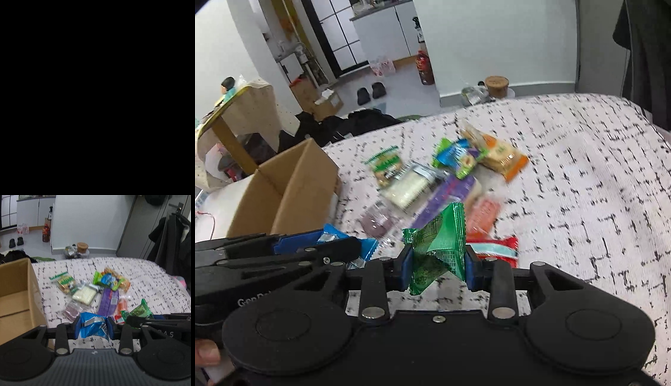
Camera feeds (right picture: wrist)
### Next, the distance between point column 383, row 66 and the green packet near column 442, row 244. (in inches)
94.0 in

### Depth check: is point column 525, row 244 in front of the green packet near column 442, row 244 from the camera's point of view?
no

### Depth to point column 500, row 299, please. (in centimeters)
6.4 cm

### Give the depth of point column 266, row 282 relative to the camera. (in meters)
0.071 m

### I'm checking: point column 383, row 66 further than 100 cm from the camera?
yes

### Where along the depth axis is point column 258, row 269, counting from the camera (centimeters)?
7.6 cm

